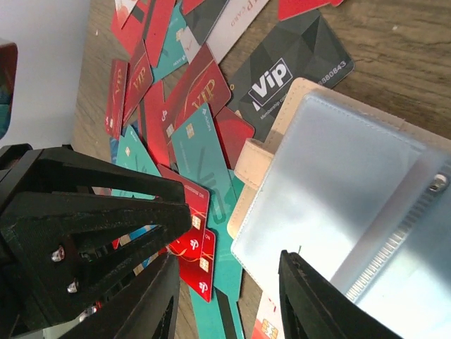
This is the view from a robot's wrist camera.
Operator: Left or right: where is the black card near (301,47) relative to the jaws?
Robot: That's right.
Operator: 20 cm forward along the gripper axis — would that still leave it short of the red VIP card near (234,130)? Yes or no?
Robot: no
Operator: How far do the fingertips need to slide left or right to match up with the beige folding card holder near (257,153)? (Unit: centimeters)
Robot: 1.5 cm right, more or less.
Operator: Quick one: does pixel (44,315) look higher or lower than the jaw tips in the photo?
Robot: Pixel (44,315) is lower in the photo.
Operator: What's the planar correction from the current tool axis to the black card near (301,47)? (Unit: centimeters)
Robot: It's 3.8 cm right and 6.9 cm up.
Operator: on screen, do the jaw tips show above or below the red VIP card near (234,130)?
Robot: In the photo, the jaw tips are below the red VIP card near (234,130).
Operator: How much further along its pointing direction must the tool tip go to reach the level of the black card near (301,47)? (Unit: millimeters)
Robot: The black card near (301,47) is 88 mm ahead.
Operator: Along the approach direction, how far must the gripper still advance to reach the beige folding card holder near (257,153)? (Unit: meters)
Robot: Around 0.063 m to go.
